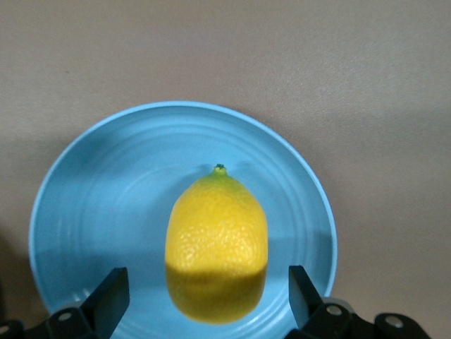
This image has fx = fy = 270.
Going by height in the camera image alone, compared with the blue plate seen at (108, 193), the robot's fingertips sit lower.
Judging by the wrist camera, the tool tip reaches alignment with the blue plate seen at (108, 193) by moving up.
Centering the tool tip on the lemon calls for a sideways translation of 0.2in to the right.
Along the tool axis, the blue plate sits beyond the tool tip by 1.1in.
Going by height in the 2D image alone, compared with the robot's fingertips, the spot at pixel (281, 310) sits lower.
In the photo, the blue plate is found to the left of the gripper.
